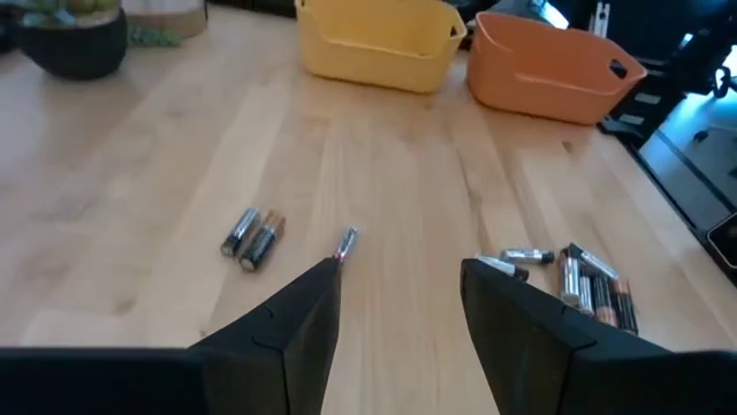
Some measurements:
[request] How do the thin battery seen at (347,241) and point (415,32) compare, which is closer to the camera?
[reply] That's the thin battery seen at (347,241).
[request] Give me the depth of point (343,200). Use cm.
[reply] That's 32.3 cm.
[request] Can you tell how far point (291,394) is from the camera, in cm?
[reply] It's about 6.2 cm away.
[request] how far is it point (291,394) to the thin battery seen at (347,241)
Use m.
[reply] I get 0.226 m.
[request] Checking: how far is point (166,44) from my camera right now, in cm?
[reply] Somewhere near 46.3 cm.
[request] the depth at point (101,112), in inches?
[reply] 13.9 in from the camera.
